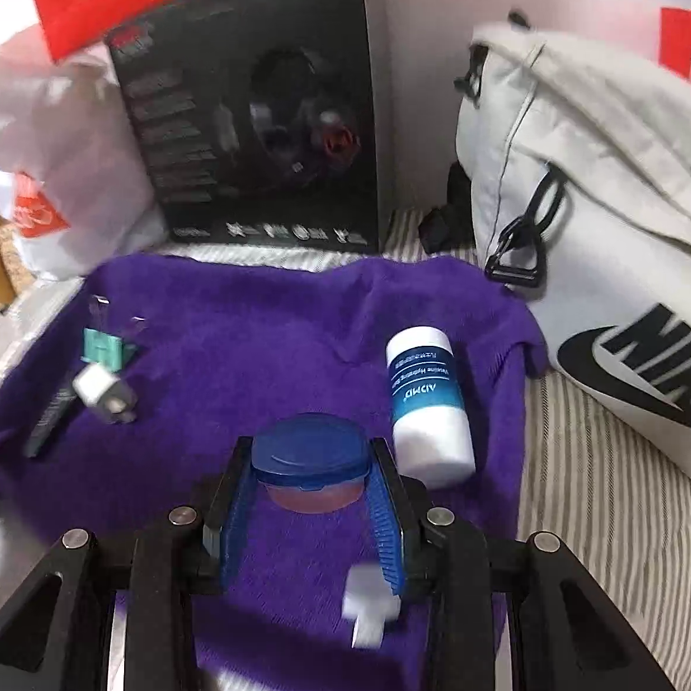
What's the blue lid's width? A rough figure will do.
Somewhere near 0.04 m.
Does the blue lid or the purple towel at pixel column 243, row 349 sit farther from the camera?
That's the purple towel.
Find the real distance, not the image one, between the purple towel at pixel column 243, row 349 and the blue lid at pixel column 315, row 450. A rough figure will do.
The distance is about 0.14 m.
